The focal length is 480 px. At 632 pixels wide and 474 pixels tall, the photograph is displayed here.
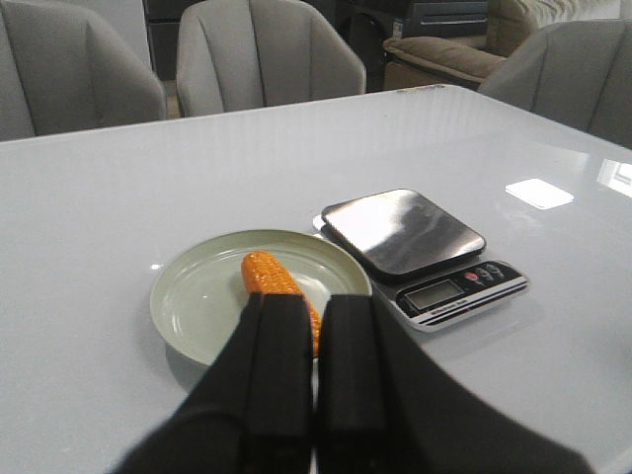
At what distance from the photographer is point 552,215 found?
0.638 metres

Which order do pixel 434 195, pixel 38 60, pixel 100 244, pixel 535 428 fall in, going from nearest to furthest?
pixel 535 428 → pixel 100 244 → pixel 434 195 → pixel 38 60

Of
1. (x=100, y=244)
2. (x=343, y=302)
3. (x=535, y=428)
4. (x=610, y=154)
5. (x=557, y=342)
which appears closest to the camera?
(x=343, y=302)

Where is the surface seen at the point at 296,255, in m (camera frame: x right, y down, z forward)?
(-0.021, 0.043, 0.516)

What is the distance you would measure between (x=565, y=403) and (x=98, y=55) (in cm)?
102.7

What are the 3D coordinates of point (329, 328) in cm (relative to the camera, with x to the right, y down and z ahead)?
(0.3, 2.4, 10.1)

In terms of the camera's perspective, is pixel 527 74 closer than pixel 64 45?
No

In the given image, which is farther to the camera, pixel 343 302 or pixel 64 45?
pixel 64 45

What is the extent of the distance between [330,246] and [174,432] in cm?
43.7

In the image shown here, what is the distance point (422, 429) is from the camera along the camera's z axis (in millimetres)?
66

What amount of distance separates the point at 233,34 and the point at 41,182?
2.250ft

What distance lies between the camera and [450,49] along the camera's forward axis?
1.789 metres

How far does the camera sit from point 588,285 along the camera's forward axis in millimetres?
514

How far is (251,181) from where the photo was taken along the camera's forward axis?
0.689 m

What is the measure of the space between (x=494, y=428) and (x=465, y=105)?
103.6 cm

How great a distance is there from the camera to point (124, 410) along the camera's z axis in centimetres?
36.1

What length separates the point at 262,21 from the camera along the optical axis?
1.227 meters

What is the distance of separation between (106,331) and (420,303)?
280 millimetres

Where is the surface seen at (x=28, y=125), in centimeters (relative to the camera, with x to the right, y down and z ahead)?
(-60.7, -18.8, 102.7)

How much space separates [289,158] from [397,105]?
1.159ft

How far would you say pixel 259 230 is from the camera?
0.523 metres

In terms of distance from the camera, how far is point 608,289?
1.669ft

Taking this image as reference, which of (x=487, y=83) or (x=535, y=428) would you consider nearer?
(x=535, y=428)
